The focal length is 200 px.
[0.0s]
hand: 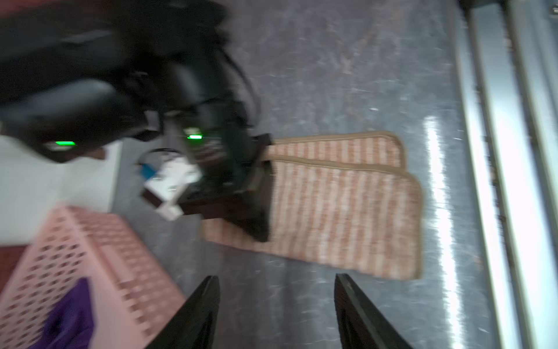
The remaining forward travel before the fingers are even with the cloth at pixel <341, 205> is 0.114 m.
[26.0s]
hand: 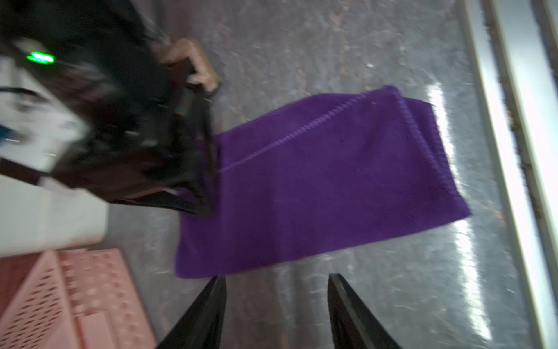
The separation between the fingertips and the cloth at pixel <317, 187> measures 0.121 m.
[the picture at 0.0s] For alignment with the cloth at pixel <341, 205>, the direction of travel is right.
